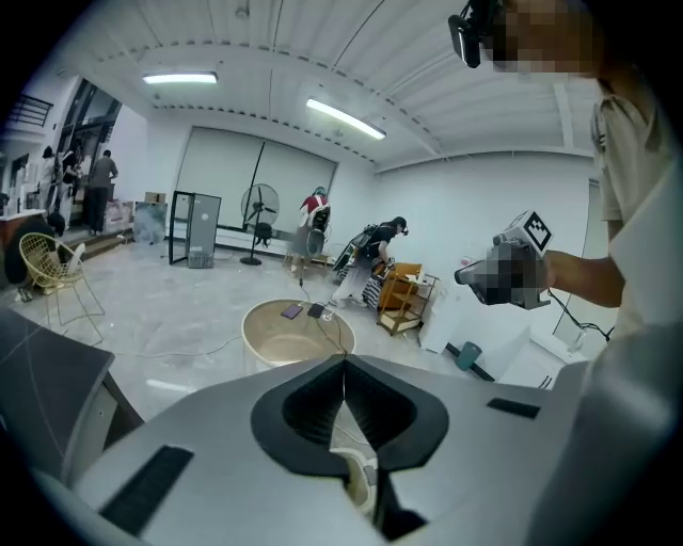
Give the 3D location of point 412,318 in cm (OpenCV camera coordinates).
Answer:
(104.8, 65.1, 216.0)

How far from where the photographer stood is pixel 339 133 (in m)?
2.58

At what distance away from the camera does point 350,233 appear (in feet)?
13.08

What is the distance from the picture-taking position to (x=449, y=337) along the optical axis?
1543 mm

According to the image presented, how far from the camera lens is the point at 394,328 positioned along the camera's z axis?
1803 mm

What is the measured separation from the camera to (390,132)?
2149mm

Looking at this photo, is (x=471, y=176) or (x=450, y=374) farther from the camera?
(x=471, y=176)

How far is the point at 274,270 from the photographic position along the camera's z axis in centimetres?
281.0

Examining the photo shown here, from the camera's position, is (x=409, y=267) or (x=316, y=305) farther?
(x=409, y=267)

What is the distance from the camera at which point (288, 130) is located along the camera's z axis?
105.72 inches

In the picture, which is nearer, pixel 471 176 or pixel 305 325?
pixel 305 325

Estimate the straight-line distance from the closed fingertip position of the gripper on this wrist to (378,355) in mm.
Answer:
1550

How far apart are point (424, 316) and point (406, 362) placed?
0.95 m

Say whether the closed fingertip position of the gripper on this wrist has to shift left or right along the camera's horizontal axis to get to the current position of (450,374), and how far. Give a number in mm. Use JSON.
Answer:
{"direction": "right", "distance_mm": 1129}

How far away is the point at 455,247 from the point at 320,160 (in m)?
3.36

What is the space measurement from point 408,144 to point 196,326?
3.89 metres

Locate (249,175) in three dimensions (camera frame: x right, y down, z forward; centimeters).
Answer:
(-200.0, -216.9, 294.1)

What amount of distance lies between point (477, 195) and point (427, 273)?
4.320 feet

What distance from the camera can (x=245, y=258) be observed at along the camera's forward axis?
2.82 m

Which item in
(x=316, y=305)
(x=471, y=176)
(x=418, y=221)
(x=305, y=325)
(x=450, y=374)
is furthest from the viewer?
(x=418, y=221)

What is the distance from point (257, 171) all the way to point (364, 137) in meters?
2.36

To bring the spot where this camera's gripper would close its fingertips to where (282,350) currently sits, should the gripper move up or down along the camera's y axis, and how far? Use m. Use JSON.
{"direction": "down", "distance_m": 0.339}

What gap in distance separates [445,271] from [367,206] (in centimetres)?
267.8

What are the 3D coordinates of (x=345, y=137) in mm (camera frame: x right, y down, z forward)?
(107, -2782, 2684)

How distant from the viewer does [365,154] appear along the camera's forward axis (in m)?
3.17

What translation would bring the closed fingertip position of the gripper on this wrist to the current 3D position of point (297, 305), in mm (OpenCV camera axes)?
(-287, 157, 908)

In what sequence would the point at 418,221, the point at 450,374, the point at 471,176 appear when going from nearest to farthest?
the point at 450,374 → the point at 471,176 → the point at 418,221
